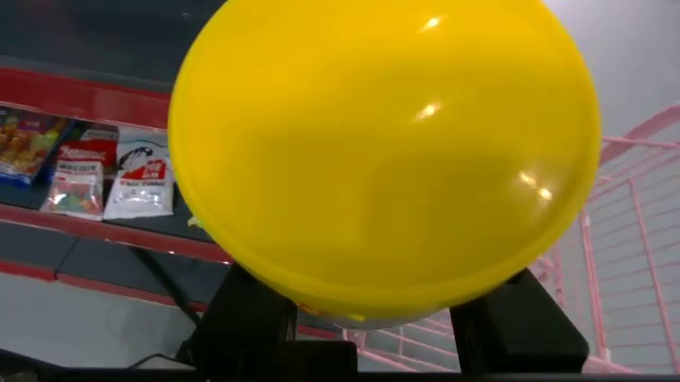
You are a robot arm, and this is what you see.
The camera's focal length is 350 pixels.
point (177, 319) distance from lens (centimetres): 107.4
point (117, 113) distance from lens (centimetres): 35.1
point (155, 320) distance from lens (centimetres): 107.4
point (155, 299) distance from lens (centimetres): 106.5
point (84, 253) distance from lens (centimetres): 109.7
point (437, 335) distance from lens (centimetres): 106.0
